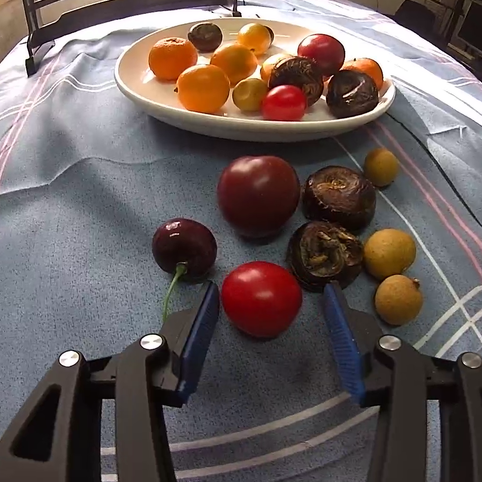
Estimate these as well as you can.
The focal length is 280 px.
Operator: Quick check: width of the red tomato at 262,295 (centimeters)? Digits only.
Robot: 3.0
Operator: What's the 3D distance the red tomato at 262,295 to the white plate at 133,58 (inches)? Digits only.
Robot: 9.7
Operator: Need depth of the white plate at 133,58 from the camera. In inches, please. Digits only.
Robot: 8.5
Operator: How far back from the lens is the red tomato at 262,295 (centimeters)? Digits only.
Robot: 10.1
